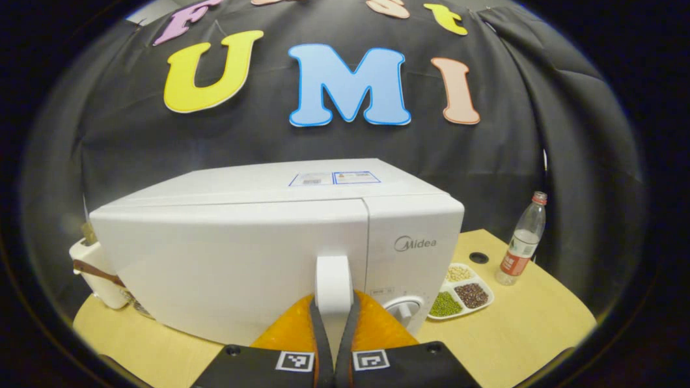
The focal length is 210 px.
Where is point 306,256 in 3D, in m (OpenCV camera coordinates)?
(-0.026, 0.050, 0.138)

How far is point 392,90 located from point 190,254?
0.662 m

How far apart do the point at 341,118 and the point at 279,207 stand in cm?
50.3

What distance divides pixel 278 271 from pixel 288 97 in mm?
557

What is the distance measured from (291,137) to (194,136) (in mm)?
305

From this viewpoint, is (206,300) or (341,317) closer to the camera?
(341,317)

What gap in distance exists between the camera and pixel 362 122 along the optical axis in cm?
57.9

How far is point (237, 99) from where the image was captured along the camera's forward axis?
1.607 ft

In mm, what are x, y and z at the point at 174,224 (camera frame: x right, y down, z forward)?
(-133, 26, 120)

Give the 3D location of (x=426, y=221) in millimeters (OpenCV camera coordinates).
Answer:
(59, 22, 139)

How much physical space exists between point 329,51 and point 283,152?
397 mm

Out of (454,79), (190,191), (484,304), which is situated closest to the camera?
(190,191)

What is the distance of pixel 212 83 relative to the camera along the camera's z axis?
1.485 feet

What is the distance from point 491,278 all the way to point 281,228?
494mm

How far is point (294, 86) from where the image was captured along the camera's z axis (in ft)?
1.707

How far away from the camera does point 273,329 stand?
0.087 m

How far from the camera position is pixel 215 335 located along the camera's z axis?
0.166 meters

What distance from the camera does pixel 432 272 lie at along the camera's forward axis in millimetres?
159

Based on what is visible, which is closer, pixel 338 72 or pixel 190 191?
pixel 190 191

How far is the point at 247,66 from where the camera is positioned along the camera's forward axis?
0.458 meters

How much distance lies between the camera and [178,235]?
0.123 metres

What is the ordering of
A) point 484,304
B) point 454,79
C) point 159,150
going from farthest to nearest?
point 454,79 → point 159,150 → point 484,304

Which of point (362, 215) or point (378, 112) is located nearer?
point (362, 215)
